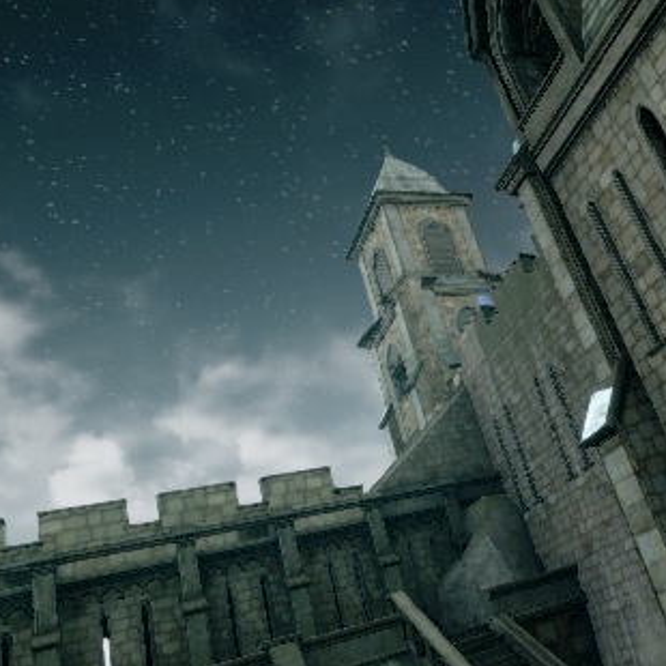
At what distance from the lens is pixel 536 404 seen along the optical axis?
858 inches

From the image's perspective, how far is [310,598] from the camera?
2038cm

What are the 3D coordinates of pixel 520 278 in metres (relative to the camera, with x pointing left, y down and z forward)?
(-6.37, -1.82, 22.20)

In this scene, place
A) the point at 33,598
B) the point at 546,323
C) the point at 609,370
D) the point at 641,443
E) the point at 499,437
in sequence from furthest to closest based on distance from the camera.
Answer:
the point at 499,437
the point at 546,323
the point at 33,598
the point at 609,370
the point at 641,443

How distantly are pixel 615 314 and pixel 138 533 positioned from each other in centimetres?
1473

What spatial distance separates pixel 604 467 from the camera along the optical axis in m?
12.2

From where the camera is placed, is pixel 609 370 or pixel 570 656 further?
pixel 570 656

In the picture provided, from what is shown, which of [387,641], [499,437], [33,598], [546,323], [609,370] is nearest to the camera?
[609,370]

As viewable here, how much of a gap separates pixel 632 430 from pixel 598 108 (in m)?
6.53

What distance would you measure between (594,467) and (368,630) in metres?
7.77

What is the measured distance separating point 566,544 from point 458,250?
62.8 ft

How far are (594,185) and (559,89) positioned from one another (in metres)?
2.31

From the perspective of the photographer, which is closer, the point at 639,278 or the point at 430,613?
the point at 639,278

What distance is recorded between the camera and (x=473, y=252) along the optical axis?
119ft

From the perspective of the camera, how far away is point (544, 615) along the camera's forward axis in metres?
18.6

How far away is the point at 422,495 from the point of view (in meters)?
23.2

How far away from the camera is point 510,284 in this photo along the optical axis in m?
22.9

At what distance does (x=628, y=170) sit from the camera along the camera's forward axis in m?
12.6

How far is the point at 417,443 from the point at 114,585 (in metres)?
10.3

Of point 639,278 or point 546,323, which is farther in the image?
point 546,323

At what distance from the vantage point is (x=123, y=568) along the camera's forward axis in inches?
795

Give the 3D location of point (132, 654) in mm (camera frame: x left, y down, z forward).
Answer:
(5054, 8497, 19369)

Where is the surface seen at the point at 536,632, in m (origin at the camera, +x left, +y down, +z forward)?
(-5.76, 8.44, 18.44)
